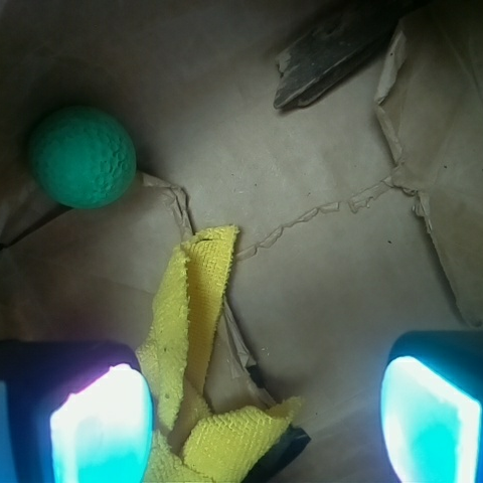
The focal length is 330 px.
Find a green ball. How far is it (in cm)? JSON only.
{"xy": [83, 157], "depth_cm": 11.5}
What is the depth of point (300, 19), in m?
0.14
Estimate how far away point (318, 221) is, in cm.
15.7
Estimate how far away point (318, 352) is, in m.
0.16
